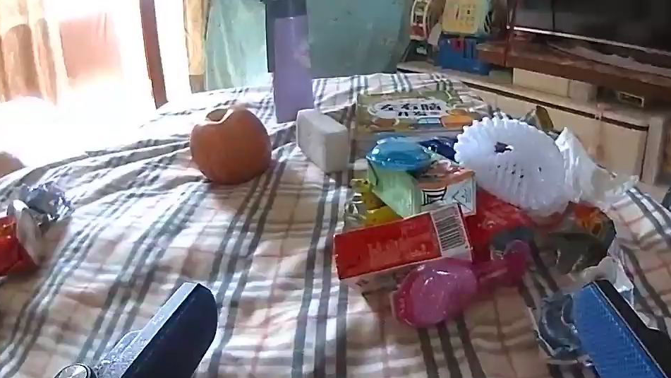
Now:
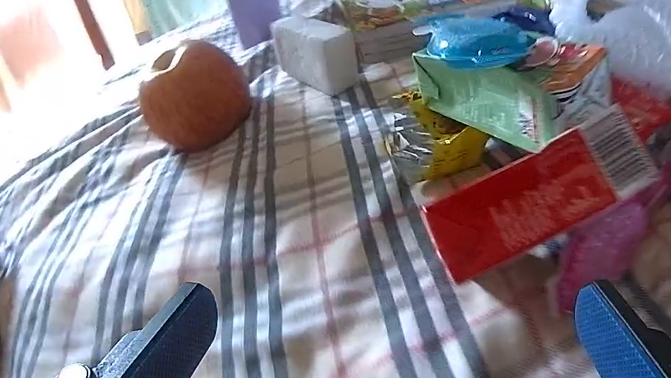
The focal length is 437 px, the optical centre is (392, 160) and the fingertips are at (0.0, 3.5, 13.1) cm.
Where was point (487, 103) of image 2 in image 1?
[397, 192]
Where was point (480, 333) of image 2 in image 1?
[349, 319]
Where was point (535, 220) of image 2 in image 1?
[390, 256]
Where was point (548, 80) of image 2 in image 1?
[427, 184]
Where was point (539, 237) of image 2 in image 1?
[389, 264]
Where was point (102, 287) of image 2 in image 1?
[134, 245]
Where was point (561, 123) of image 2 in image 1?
[425, 209]
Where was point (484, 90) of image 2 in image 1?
[397, 184]
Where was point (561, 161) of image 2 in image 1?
[415, 228]
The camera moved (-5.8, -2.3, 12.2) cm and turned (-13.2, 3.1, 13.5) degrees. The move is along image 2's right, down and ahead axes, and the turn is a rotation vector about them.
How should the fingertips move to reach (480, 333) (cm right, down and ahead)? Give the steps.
In image 1: (349, 319)
Lens distortion: noticeable, but triangulation still works here
Corrected for the turn = (349, 319) rotated by (13.2, -3.1, -13.5) degrees = (353, 221)
Shift in x = 353 − 480 = -127 px
Pixels from centre = 353 − 392 = -39 px
Depth = (focal length × move right − pixels from centre × move ahead) / shift = (437 × (-5.8) − (-39) × 12.2) / (-127) = (-2534.6 − (-475.8)) / (-127) = -2058.8 / (-127) = 16.2 cm
Right of the camera ≈ 3.5 cm
Down from the camera ≈ 6.9 cm
Offset = (right, down, depth) − fingertips = (3.5, 6.9, 16.2) − (0.0, 3.5, 13.1) = (3.5, 3.4, 3.1) cm
Between the fingers? no
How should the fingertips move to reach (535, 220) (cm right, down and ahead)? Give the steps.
In image 1: (390, 256)
Lens distortion: small
Corrected for the turn = (390, 256) rotated by (13.2, -3.1, -13.5) degrees = (377, 155)
Shift in x = 377 − 535 = -158 px
Pixels from centre = 377 − 392 = -15 px
Depth = (focal length × move right − pixels from centre × move ahead) / shift = (437 × (-5.8) − (-15) × 12.2) / (-158) = (-2534.6 − (-183)) / (-158) = -2351.6 / (-158) = 14.9 cm
Right of the camera ≈ 5.1 cm
Down from the camera ≈ 2.1 cm
Offset = (right, down, depth) − fingertips = (5.1, 2.1, 14.9) − (0.0, 3.5, 13.1) = (5.1, -1.4, 1.8) cm
Between the fingers? no
